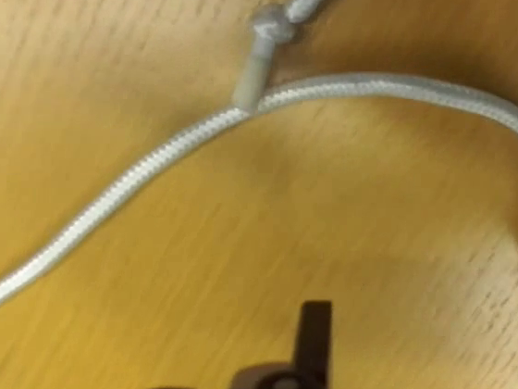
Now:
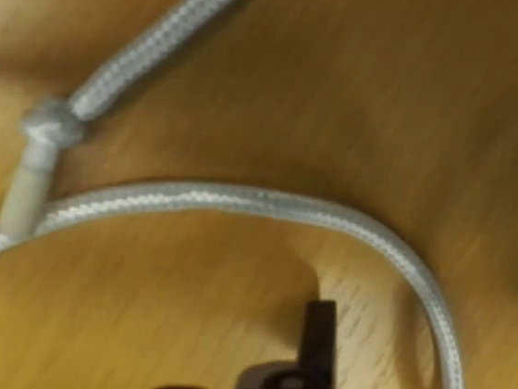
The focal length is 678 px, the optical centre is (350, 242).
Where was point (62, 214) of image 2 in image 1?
[276, 96]
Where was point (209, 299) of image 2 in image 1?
[382, 172]
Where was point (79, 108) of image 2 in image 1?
[291, 12]
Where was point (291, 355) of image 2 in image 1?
[447, 225]
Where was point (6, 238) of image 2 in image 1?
[237, 112]
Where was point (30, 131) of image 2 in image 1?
[256, 28]
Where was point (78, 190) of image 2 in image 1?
[288, 79]
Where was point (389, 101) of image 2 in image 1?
out of view
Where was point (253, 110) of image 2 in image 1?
[424, 14]
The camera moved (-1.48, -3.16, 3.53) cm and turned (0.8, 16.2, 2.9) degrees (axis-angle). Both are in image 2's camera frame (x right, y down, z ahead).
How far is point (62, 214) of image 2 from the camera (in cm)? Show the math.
In image 1: (276, 96)
Lens distortion: small
Corrected for the turn = (276, 96) rotated by (-0.8, -16.2, -2.9) degrees = (63, 104)
Shift in y = 104 - 214 = -110 px
Pixels from centre = 104 - 242 = -138 px
Depth = (focal length * move down - pixels from centre * move ahead) / shift = (678 * (-3.16) - (-138) * 3.53) / (-110) = (-2142.48 - (-487.14)) / (-110) = -1655.34 / (-110) = 15.0 cm
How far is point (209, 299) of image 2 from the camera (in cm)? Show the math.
In image 1: (382, 172)
Lens distortion: small
Corrected for the turn = (382, 172) rotated by (-0.8, -16.2, -2.9) degrees = (184, 183)
Shift in y = 183 - 299 = -116 px
Pixels from centre = 183 - 242 = -59 px
Depth = (focal length * move down - pixels from centre * move ahead) / shift = (678 * (-3.16) - (-59) * 3.53) / (-116) = (-2142.48 - (-208.27)) / (-116) = -1934.21 / (-116) = 16.7 cm
